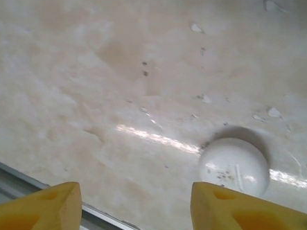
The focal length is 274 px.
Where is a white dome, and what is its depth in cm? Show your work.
Position in the image: (234, 165)
Opposite edges: (201, 154), (269, 174)
Apparent size = √((269 - 201)² + (174 - 154)²) = 71 px
True size ≈ 4.8 cm
Distance from the camera = focal length × true size / apparent size = 274 × 4.8 / 71 = 18.5 cm
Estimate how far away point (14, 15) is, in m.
0.291
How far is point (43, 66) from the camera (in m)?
0.285
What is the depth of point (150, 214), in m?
0.255
